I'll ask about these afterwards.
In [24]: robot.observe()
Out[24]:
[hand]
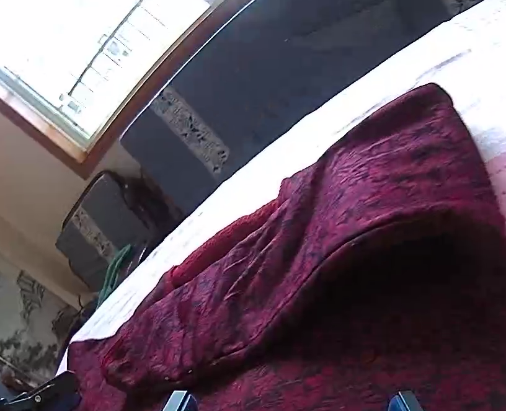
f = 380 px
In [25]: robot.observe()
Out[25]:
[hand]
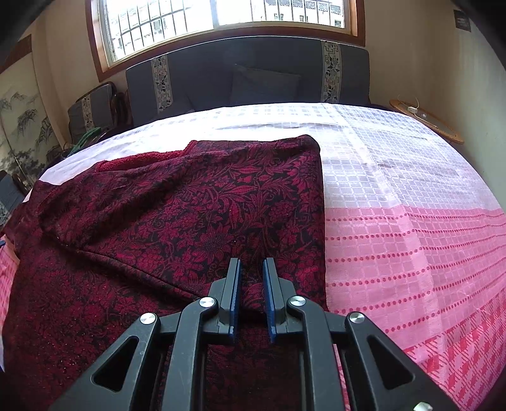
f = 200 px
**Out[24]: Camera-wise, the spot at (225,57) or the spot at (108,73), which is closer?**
the spot at (225,57)

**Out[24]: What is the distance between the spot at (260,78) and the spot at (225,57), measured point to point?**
0.14 meters

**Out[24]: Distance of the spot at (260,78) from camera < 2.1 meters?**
yes

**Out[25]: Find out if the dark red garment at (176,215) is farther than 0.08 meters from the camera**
yes

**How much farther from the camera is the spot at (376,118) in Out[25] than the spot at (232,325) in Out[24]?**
0.09 meters

